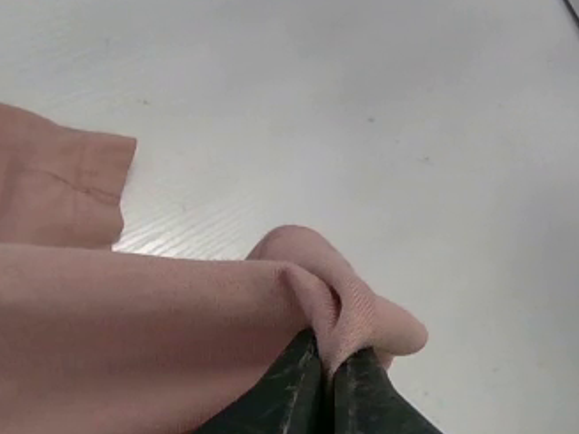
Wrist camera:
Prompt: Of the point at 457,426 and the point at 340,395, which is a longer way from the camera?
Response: Farther: the point at 457,426

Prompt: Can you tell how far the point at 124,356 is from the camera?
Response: Estimated at 18 cm.

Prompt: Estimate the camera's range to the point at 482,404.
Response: 37 cm, roughly.

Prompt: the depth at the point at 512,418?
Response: I'd say 38 cm.

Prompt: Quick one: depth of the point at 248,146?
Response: I'd estimate 41 cm.

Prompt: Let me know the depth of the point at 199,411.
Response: Somewhere near 18 cm.

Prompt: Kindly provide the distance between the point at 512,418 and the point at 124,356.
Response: roughly 27 cm

